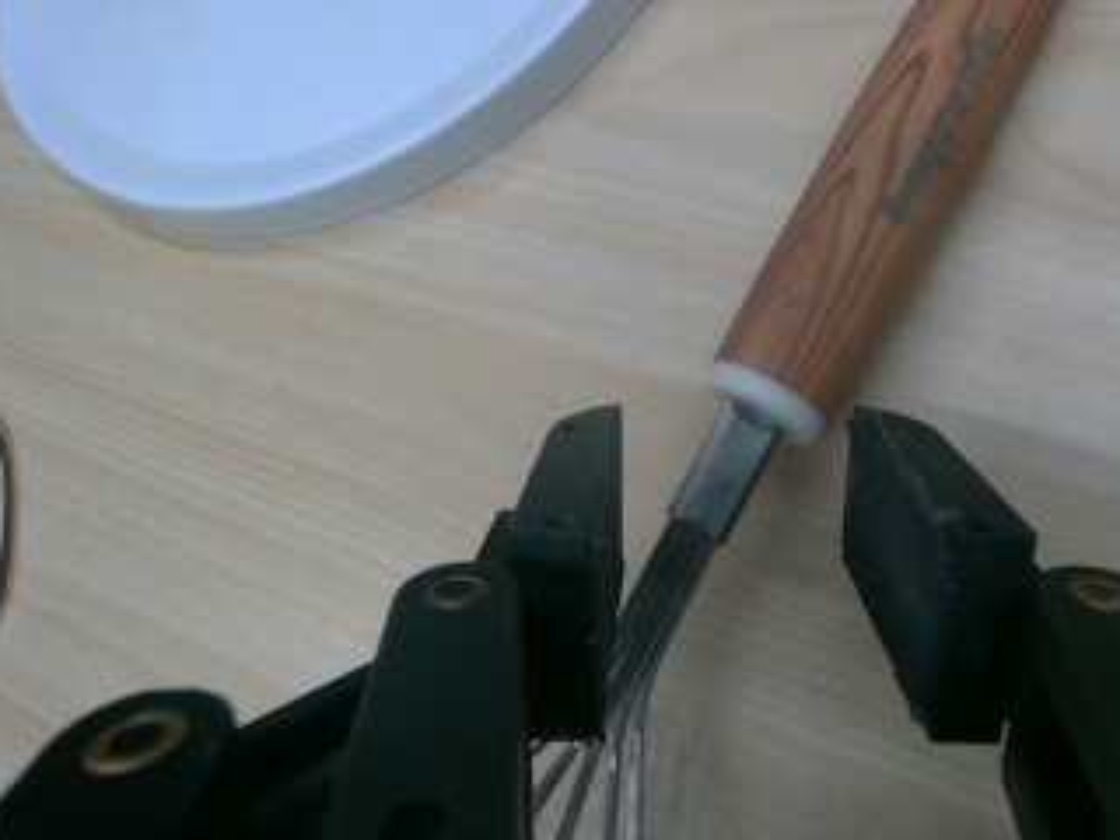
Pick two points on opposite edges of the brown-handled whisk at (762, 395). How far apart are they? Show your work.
Physical size ~ 1.9 cm
Endpoints: (716, 373), (825, 427)
Size in pixels = sqrt((825 - 716)**2 + (427 - 373)**2) = 122 px
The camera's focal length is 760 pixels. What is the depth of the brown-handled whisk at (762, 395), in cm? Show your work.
Distance from the camera = focal length * physical size / size in pixels = 760 * 1.9 / 122 = 11.8 cm
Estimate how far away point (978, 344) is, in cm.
12.9
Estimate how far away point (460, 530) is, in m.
0.147
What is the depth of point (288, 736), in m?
0.063
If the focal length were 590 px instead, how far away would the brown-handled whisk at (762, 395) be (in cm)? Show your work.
Distance from the camera = focal length * physical size / size in pixels = 590 * 1.9 / 122 = 9.2 cm
